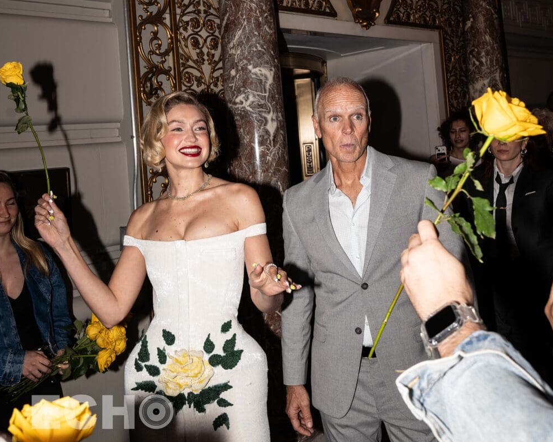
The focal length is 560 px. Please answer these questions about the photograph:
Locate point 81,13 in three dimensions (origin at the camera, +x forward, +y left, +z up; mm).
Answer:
(3727, 1289, 1374)

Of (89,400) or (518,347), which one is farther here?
(518,347)

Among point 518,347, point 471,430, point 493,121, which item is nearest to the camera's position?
point 471,430

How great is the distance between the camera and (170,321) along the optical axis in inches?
83.5

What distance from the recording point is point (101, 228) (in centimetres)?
371

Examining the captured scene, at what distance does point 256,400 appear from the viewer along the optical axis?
208 centimetres

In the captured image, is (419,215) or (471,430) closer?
(471,430)

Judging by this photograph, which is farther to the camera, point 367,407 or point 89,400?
point 89,400

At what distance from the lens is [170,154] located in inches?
86.5

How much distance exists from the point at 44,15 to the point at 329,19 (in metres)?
2.48

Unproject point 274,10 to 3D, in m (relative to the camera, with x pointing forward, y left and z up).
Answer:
(3.92, 0.02, 1.47)

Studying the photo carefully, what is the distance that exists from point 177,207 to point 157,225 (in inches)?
4.3

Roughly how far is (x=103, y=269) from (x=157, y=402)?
1781mm

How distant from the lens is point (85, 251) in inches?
143

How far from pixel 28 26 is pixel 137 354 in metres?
2.38

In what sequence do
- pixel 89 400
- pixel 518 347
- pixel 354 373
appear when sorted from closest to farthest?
pixel 354 373 < pixel 89 400 < pixel 518 347

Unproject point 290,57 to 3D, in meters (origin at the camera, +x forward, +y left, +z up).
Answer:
(5.22, -0.13, 1.52)

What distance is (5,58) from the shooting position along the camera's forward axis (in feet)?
11.1

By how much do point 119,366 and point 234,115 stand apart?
1817mm

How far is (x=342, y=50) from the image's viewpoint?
5809mm

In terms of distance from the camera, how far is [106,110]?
3.78 meters

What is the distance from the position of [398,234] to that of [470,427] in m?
1.35

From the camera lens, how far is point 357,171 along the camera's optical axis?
2197 mm
